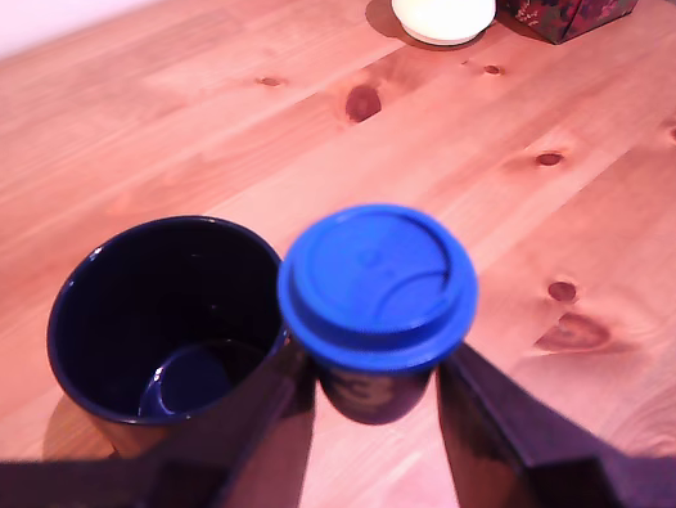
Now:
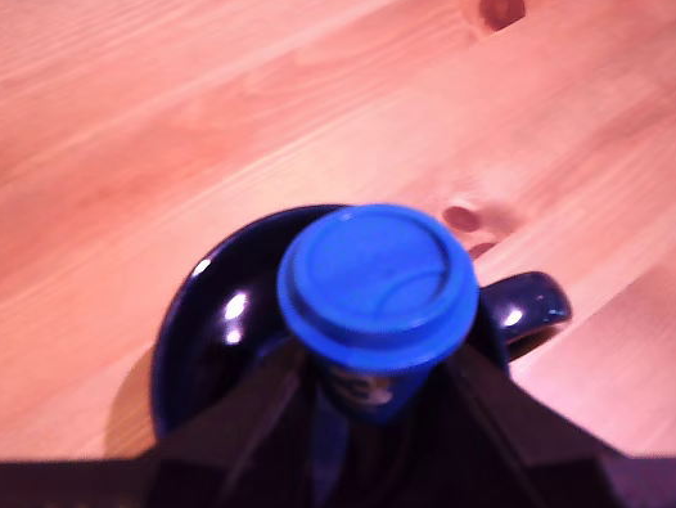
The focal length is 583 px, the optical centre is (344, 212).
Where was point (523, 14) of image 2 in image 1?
[379, 109]
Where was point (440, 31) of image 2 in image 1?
[315, 127]
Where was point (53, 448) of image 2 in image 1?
[4, 452]
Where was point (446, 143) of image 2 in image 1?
[320, 203]
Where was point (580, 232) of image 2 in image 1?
hidden
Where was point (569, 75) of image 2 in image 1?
[415, 146]
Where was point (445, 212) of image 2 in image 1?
hidden
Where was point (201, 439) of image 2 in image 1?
on the gripper
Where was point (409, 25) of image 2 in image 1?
[291, 125]
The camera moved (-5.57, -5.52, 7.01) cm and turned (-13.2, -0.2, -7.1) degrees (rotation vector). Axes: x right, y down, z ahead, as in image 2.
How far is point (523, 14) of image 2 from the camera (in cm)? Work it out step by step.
In image 1: (379, 109)
Lens distortion: small
Corrected for the turn = (379, 109) rotated by (13.2, 0.2, 7.1) degrees = (406, -32)
Parallax in x = 406 - 523 = -117 px
Pixels from centre = 406 - 344 = 62 px
Depth = (focal length · move right - pixels from centre · move ahead) / parallax = (583 · (-5.57) - 62 · 7.01) / (-117) = (-3247.31 - 434.62) / (-117) = -3681.93 / (-117) = 31.5 cm
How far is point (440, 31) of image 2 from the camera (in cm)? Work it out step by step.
In image 1: (315, 127)
Lens distortion: small
Corrected for the turn = (315, 127) rotated by (13.2, 0.2, 7.1) degrees = (335, -20)
Parallax in x = 335 - 440 = -105 px
Pixels from centre = 335 - 344 = -9 px
Depth = (focal length · move right - pixels from centre · move ahead) / parallax = (583 · (-5.57) - (-9) · 7.01) / (-105) = (-3247.31 - (-63.09)) / (-105) = -3184.22 / (-105) = 30.3 cm
